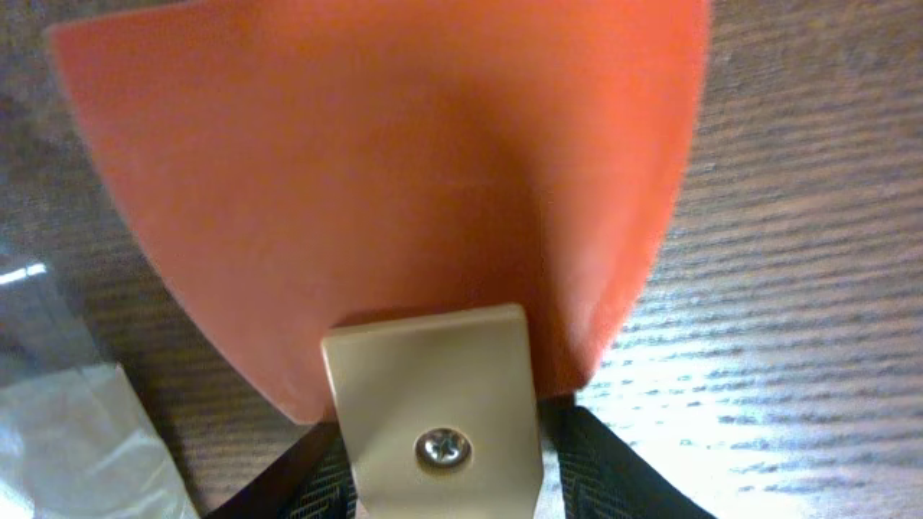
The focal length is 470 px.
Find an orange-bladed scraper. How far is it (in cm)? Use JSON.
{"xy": [404, 172], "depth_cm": 8.3}
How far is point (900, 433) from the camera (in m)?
0.097
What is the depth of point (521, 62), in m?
0.078
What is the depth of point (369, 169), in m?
0.083
